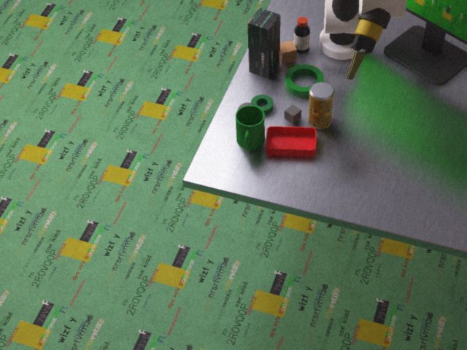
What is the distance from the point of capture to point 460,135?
228.0cm

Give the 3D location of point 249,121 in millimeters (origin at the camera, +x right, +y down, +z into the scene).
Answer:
(45, -147, 2294)

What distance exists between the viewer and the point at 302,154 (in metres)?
2.25

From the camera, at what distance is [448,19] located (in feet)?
7.64

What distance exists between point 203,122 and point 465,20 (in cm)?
124.4

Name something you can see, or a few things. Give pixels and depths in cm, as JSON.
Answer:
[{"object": "tray", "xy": [290, 141], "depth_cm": 228.3}, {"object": "bottle", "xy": [302, 36], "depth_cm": 245.1}]

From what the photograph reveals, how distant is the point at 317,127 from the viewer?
2.30 m

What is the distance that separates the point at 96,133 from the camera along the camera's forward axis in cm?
323.4

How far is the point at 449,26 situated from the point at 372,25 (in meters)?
0.34

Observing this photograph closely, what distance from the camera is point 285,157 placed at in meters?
2.25

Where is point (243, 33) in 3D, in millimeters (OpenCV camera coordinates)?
(42, -605, 3572)

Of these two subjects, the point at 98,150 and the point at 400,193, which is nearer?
the point at 400,193

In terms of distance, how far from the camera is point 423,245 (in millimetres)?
2078

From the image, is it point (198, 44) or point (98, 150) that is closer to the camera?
point (98, 150)

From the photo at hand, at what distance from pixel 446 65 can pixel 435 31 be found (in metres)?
0.11

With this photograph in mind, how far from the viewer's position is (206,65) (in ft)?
11.33

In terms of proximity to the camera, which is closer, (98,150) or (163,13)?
(98,150)

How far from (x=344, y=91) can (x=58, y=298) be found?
1165 mm
